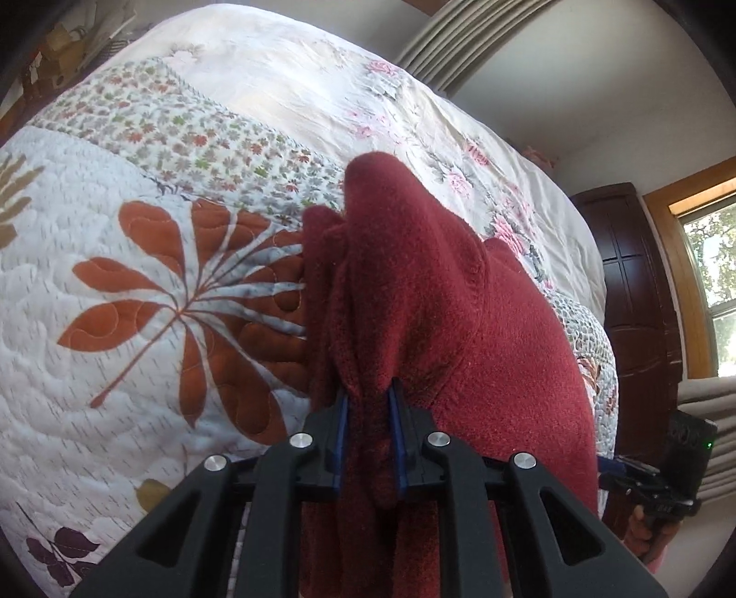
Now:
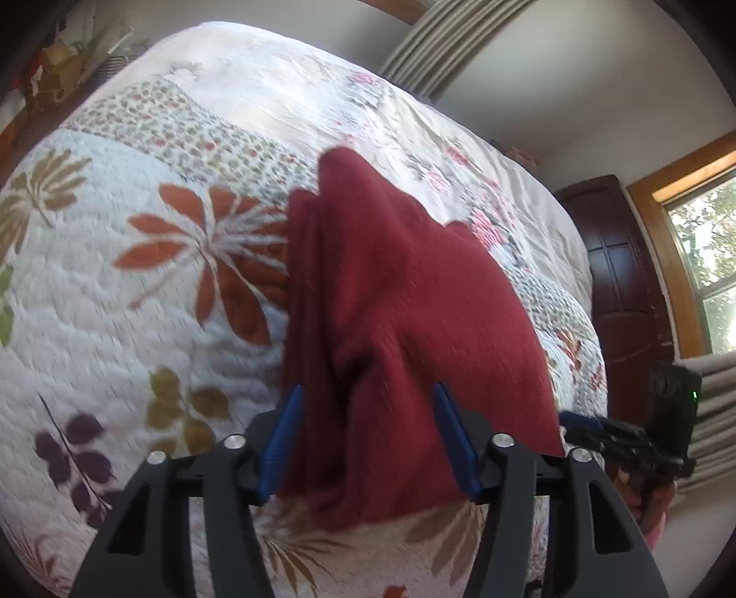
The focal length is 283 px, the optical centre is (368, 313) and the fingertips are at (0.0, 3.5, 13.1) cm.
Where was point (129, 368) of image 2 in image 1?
[107, 482]
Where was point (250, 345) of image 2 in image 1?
[261, 446]
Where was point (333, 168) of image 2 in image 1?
[367, 182]
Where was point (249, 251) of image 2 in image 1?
[249, 310]
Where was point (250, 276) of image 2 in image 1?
[253, 348]
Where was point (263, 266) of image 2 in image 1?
[271, 331]
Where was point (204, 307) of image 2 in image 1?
[193, 400]
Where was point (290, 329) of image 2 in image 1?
[314, 418]
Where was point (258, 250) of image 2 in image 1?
[264, 306]
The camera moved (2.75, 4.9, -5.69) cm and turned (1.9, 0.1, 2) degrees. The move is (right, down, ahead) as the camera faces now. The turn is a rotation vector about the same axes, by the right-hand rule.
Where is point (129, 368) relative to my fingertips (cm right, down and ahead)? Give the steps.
Match in image 1: (107, 482)
Lens distortion: too large to triangulate
Depth by eye: about 12.0 cm
Right of the camera: about -14.1 cm
Down from the camera: about 3.2 cm
Offset = (right, down, depth) - fingertips = (-14.1, 3.2, 12.0) - (0.0, 3.5, 13.1) = (-14.1, -0.3, -1.1) cm
Would closing now pinch that exact spot? no
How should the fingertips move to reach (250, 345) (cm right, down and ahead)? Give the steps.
Match in image 1: (261, 446)
Lens distortion: too large to triangulate
Depth by eye: about 17.4 cm
Right of the camera: about -7.8 cm
Down from the camera: about 2.1 cm
Offset = (right, down, depth) - fingertips = (-7.8, 2.1, 17.4) - (0.0, 3.5, 13.1) = (-7.8, -1.4, 4.3) cm
Would closing now pinch that exact spot? no
